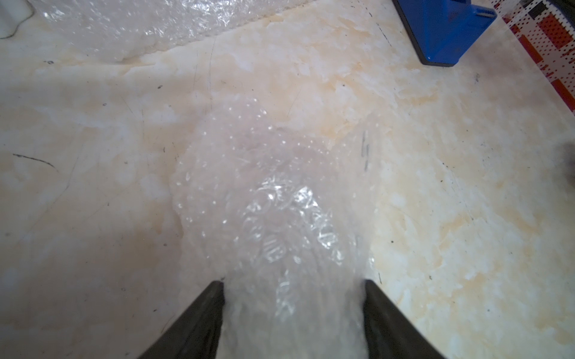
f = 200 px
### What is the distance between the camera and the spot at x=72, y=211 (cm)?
12.7

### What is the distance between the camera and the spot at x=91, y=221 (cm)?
12.8

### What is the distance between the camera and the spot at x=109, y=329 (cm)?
11.5

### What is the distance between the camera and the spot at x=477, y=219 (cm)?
21.7

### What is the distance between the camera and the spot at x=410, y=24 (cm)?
29.2

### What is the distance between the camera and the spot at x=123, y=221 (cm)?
13.3

